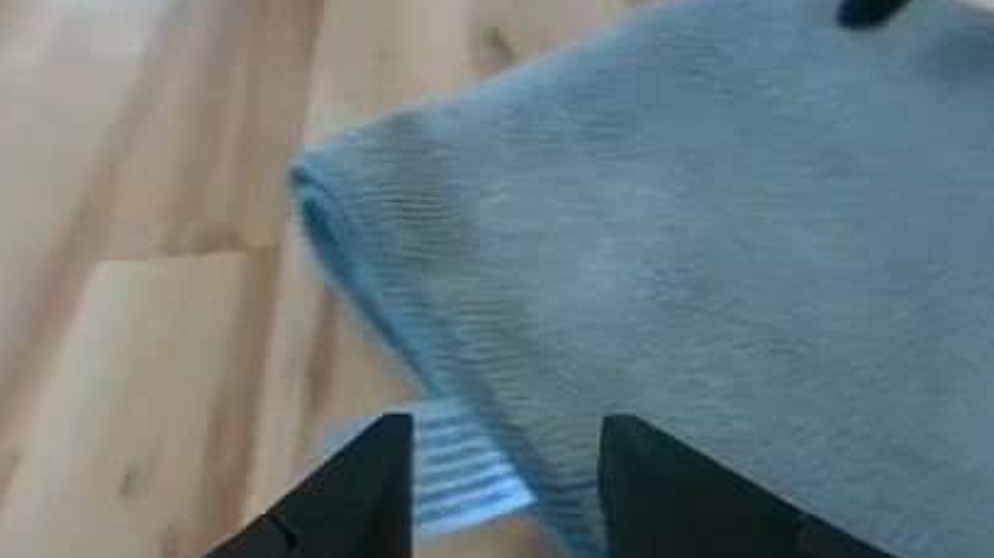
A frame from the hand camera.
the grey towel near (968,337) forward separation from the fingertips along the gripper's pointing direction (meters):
0.029
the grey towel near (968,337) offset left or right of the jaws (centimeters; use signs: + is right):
7.9
